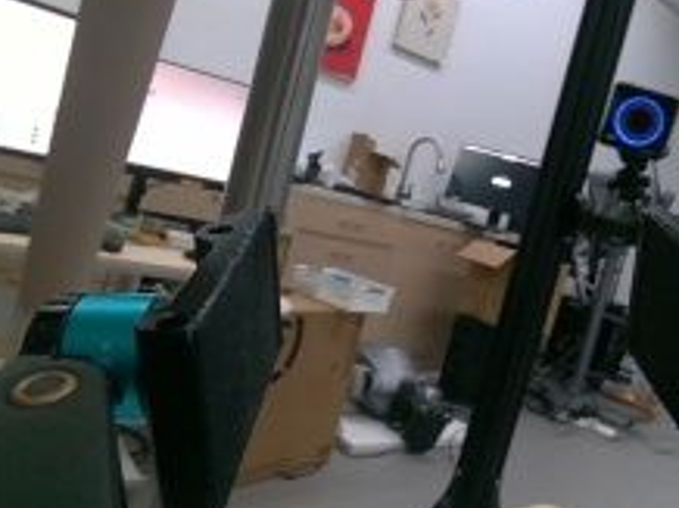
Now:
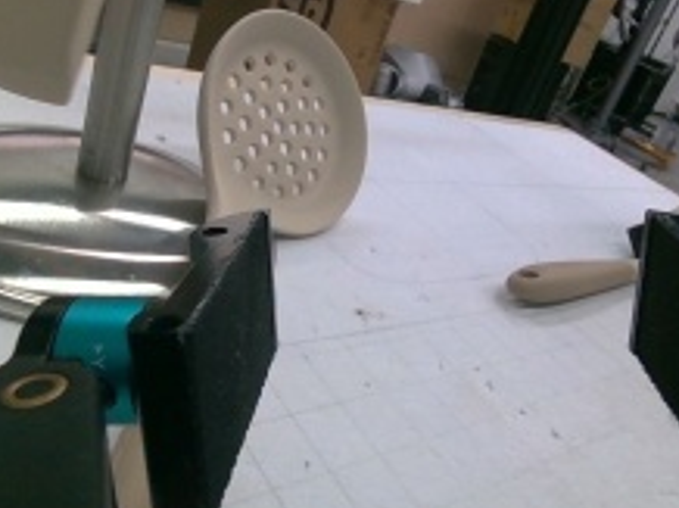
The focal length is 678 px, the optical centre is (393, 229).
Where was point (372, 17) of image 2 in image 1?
[341, 333]
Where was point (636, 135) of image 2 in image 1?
[615, 386]
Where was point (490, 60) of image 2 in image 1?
[460, 339]
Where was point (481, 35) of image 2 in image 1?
[448, 315]
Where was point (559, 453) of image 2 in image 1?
out of view
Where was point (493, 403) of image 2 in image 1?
out of view
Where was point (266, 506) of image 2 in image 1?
out of view
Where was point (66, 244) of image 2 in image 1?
out of view
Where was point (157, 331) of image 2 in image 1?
on the gripper
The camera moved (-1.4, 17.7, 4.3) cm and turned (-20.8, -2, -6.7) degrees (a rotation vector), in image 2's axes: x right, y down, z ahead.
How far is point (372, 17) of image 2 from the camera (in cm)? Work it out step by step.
Same point in image 1: (341, 333)
Lens distortion: small
Corrected for the turn = (341, 333) rotated by (20.8, 2, 6.7) degrees = (367, 79)
Disparity in y = 79 - 17 = 62 px
Pixels from centre = 79 - 229 = -150 px
Depth = (focal length × move down - pixels from centre × move ahead) / disparity = (678 × 17.7 - (-150) × 4.3) / 62 = (12000.6 - (-645)) / 62 = 12645.6 / 62 = 204.0 cm
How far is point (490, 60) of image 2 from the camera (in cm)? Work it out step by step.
Same point in image 1: (460, 339)
Lens distortion: small
Corrected for the turn = (460, 339) rotated by (20.8, 2, 6.7) degrees = (486, 99)
Disparity in y = 99 - 60 = 39 px
Pixels from centre = 99 - 229 = -130 px
Depth = (focal length × move down - pixels from centre × move ahead) / disparity = (678 × 17.7 - (-130) × 4.3) / 39 = (12000.6 - (-559)) / 39 = 12559.6 / 39 = 322.0 cm
